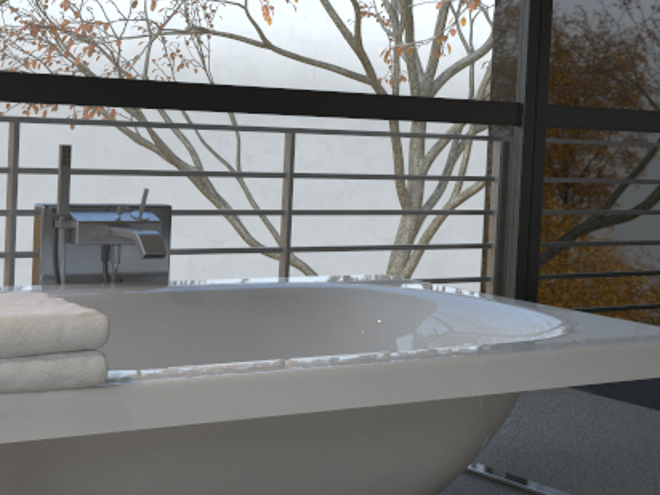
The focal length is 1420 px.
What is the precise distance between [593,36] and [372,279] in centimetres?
160

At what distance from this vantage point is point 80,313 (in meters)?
2.42

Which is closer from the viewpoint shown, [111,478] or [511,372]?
[111,478]

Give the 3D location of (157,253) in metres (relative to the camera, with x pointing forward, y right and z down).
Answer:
(3.75, -0.45, 0.02)

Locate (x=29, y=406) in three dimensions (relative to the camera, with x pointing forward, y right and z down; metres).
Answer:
(2.38, -0.50, 0.26)

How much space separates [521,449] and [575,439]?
260 mm

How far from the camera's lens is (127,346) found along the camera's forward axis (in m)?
3.73

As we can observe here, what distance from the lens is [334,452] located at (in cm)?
309

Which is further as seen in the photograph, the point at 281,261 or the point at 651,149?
the point at 281,261

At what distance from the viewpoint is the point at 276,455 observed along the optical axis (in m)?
3.00

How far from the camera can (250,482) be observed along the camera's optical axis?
3.00m

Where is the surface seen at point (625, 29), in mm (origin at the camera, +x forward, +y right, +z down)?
(5180, 1084, -799)

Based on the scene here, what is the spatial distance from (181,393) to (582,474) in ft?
6.14

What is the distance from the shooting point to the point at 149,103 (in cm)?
460

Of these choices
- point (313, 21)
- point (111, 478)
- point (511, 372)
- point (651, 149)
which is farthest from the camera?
point (313, 21)

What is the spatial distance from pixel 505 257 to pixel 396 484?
21.3 feet

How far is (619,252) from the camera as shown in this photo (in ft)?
17.2

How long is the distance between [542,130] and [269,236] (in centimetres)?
158

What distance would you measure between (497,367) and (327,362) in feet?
1.34

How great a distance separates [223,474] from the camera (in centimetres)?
294

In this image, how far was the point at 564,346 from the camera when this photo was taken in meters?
3.14

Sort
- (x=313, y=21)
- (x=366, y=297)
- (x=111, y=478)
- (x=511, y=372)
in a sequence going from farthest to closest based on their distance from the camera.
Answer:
(x=313, y=21)
(x=366, y=297)
(x=511, y=372)
(x=111, y=478)
